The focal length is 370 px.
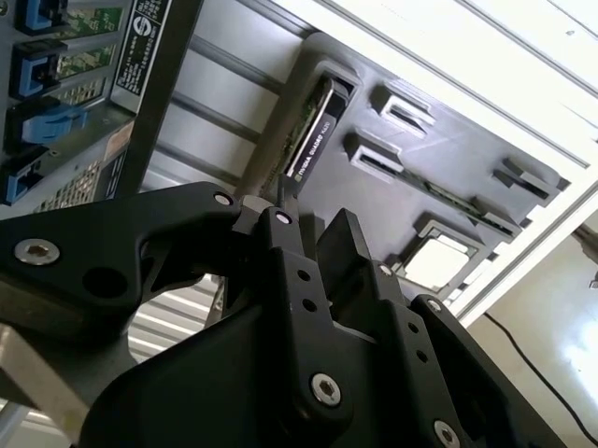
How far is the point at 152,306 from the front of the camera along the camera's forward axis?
1.183 feet

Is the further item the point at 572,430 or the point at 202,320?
the point at 572,430

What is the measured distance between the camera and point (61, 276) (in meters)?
0.062

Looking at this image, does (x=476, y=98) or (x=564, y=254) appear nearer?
(x=476, y=98)

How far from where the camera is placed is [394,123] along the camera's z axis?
0.773ft

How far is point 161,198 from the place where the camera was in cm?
9.5

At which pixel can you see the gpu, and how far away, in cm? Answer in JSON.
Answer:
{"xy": [313, 140], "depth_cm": 19.1}

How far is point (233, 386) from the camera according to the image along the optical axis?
63mm

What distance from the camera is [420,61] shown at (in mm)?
242

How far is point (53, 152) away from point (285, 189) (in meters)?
0.107

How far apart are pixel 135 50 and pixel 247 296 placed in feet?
0.636

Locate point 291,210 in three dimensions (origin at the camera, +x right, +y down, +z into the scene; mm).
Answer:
(-2, -4, 128)

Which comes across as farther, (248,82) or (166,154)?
(166,154)

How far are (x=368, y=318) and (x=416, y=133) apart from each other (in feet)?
0.557

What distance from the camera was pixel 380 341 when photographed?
0.091 meters

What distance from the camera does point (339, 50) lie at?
0.235 m

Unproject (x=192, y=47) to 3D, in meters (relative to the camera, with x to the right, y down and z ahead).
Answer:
(-0.069, -0.114, 0.238)

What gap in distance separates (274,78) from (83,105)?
11.7 centimetres
